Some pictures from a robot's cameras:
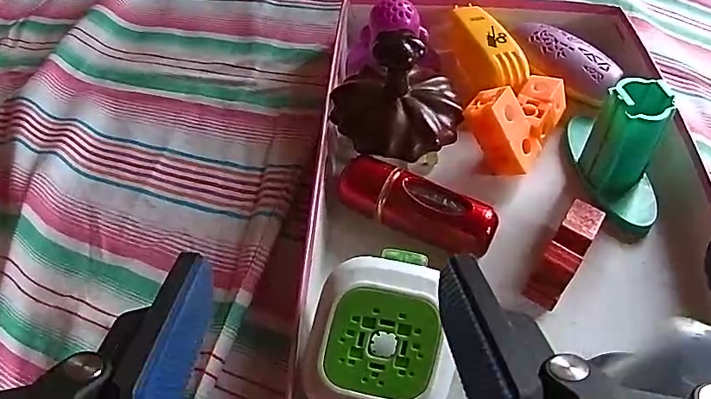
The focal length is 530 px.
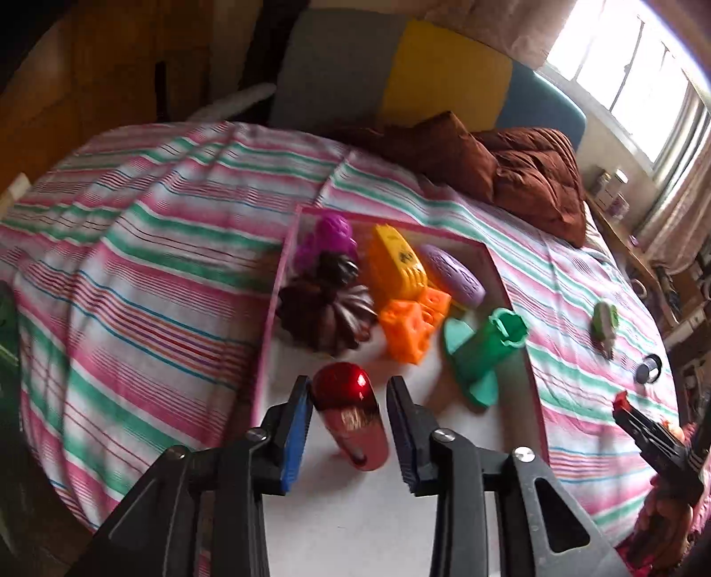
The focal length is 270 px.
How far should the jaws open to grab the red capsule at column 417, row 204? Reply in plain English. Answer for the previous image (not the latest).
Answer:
The red capsule at column 417, row 204 is approximately 2.5 cm in width.
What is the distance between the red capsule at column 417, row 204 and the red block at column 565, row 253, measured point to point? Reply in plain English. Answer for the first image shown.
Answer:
The straight-line distance between the red capsule at column 417, row 204 and the red block at column 565, row 253 is 6.5 cm.
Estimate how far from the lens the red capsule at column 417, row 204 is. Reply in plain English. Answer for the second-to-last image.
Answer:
From the lens, the red capsule at column 417, row 204 is about 21.9 cm away.
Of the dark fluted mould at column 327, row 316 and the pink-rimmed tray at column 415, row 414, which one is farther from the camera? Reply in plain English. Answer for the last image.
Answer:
As for the pink-rimmed tray at column 415, row 414 and the dark fluted mould at column 327, row 316, the farther away is the dark fluted mould.
